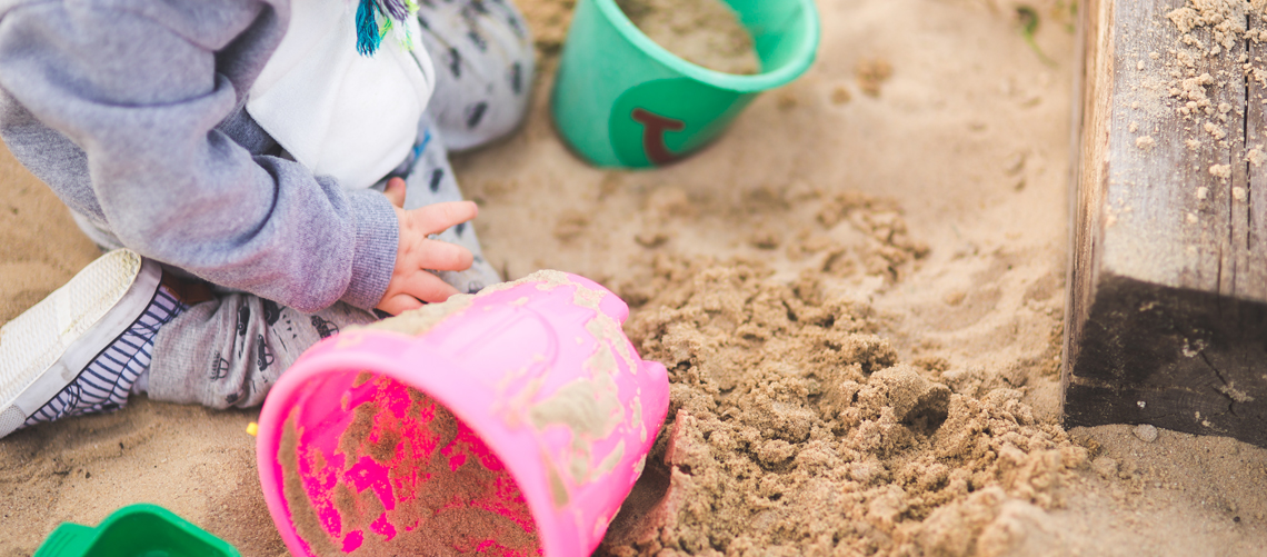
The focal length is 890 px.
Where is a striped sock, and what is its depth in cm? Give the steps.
Pixel: (113, 366)
Edges: (25, 427), (179, 301)
Apparent size = √((179 - 25)² + (427 - 301)²) = 199 px
Real size ≈ 9.5 cm
Distance = focal length · real size / apparent size = 890 · 9.5 / 199 = 42.5 cm
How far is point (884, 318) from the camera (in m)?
0.466
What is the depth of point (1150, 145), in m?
0.364
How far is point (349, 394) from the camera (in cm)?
39.2
